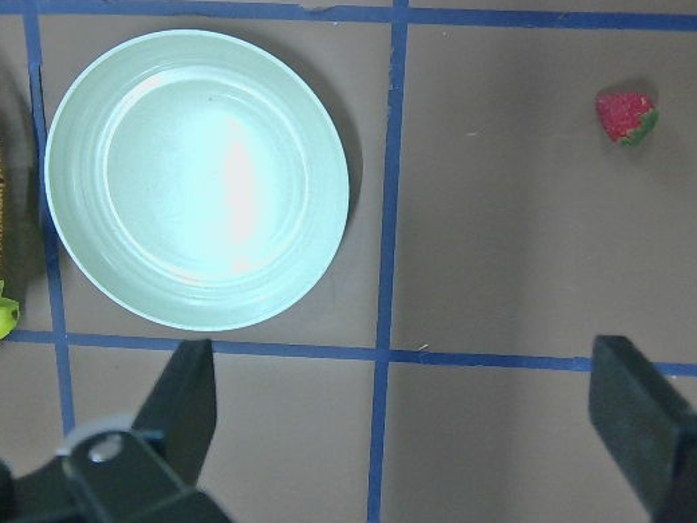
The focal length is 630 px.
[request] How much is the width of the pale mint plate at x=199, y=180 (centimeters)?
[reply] 19.2cm
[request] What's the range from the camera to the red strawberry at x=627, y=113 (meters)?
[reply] 0.372m
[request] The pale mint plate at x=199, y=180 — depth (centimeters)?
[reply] 41.7cm
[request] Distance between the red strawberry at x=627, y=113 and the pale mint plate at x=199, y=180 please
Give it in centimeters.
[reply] 27.2cm
